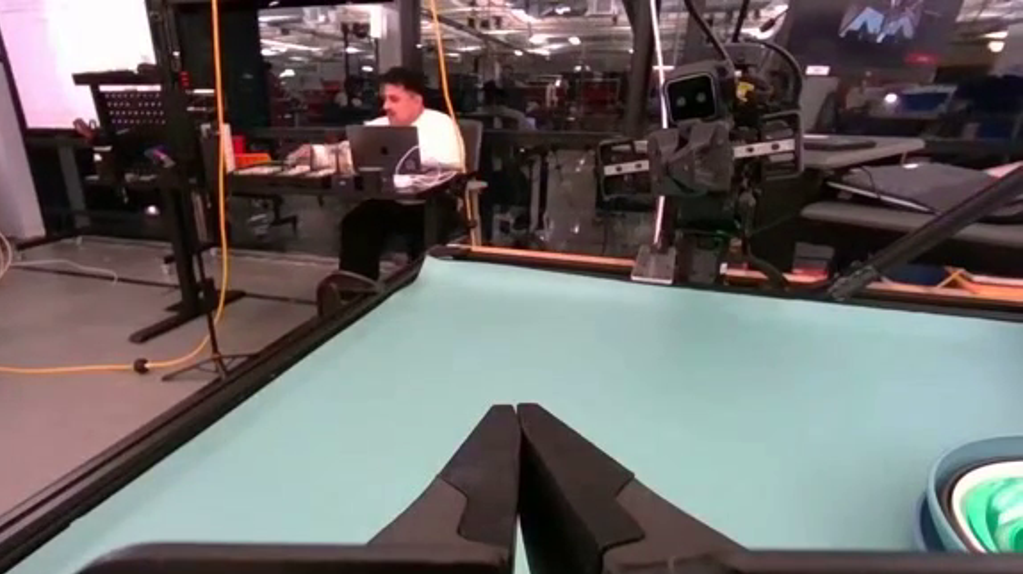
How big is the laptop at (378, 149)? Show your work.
Actual size ≈ 29.1 cm
Edges: (351, 149), (417, 149)
Apparent size = 417 − 351 = 66 px
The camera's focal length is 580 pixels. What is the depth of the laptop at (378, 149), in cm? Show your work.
Depth = focal length × actual size ÷ apparent size = 580 × 29.1 ÷ 66 = 255.7 cm
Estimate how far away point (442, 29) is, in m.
3.404
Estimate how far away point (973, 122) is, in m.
2.972
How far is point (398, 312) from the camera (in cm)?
68.6
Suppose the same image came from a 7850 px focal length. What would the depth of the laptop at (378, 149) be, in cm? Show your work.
Depth = focal length × actual size ÷ apparent size = 7850 × 29.1 ÷ 66 = 3461.1 cm
